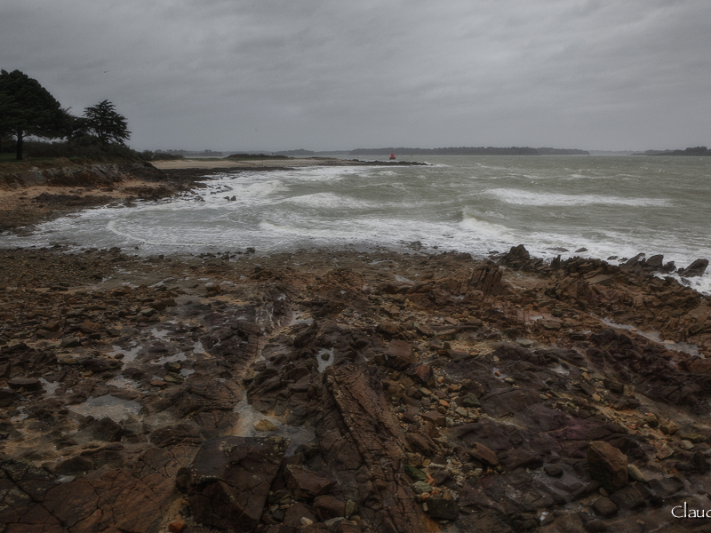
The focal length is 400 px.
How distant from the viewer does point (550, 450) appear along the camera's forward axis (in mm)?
4507

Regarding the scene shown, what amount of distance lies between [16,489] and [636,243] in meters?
18.6

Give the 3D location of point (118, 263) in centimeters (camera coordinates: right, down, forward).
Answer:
(-730, -10, 1251)

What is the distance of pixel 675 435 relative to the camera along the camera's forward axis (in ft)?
16.3

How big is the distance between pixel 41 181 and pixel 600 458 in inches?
1311

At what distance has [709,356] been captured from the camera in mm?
7242

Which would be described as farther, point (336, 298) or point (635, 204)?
point (635, 204)

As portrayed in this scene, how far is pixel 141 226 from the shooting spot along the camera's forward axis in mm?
18762

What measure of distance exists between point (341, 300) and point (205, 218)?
48.4ft

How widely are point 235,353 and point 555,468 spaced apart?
15.9 feet

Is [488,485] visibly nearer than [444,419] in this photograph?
Yes

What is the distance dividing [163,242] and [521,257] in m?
13.2

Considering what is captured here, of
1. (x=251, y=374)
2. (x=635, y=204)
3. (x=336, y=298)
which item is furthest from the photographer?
(x=635, y=204)

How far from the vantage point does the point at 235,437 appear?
13.7 ft

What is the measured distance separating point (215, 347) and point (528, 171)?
66380 millimetres

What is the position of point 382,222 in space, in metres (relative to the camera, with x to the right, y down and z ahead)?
(1.40, -2.26, 20.52)

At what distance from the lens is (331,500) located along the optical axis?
12.0 ft

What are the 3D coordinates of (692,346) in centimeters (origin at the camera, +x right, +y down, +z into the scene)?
(665, 158, 778)

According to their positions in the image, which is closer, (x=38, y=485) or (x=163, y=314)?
(x=38, y=485)

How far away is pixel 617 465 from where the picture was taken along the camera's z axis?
12.8ft

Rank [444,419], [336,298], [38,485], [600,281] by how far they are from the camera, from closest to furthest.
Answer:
[38,485] < [444,419] < [336,298] < [600,281]

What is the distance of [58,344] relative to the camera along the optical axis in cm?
657

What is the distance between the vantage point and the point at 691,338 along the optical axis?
801 cm
